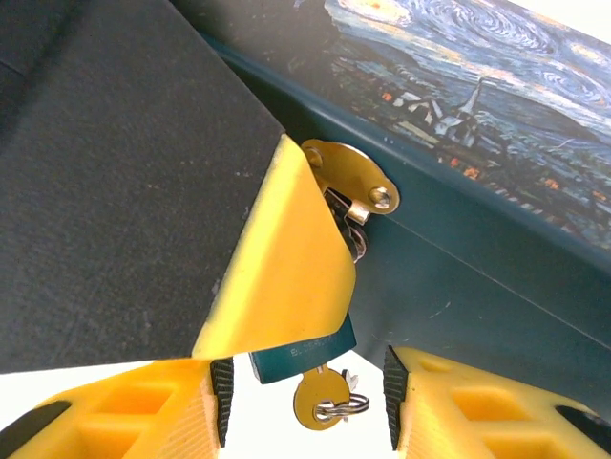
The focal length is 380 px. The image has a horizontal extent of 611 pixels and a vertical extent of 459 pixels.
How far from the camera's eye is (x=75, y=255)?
0.04 m

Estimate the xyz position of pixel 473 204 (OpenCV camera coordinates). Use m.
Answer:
(0.032, -0.005, 0.071)

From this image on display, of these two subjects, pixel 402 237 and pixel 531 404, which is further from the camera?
pixel 402 237

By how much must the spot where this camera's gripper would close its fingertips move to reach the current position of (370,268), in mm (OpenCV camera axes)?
(17, -23, 7)

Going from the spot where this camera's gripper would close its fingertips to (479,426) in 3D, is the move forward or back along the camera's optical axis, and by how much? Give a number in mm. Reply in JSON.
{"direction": "back", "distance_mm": 35}

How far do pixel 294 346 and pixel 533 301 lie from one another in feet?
0.17

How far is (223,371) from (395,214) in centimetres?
5.3

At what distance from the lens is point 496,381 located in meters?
0.07

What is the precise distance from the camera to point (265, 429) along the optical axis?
17.9 cm

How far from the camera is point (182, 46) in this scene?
2.11 inches

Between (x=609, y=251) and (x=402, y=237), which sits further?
(x=402, y=237)

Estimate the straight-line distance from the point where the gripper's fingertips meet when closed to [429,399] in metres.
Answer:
0.04

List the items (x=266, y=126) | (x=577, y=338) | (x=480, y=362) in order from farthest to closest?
(x=480, y=362) → (x=577, y=338) → (x=266, y=126)

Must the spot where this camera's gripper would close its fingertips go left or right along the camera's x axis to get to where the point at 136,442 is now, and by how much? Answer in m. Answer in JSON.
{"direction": "left", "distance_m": 0.026}

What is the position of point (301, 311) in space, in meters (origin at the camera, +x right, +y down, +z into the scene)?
(0.000, 0.014, 0.066)

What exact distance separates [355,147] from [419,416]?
53mm

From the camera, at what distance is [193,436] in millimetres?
66

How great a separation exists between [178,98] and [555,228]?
0.218 feet

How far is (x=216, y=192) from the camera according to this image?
0.172 ft

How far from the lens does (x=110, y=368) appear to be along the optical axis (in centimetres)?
19.2

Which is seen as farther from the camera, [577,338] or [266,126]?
[577,338]

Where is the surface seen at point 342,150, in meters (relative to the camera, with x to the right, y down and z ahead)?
(0.008, -0.016, 0.078)

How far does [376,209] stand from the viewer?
0.270ft

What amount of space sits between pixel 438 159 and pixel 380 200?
1.5 cm

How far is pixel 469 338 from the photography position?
0.329ft

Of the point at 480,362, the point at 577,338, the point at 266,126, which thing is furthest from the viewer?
the point at 480,362
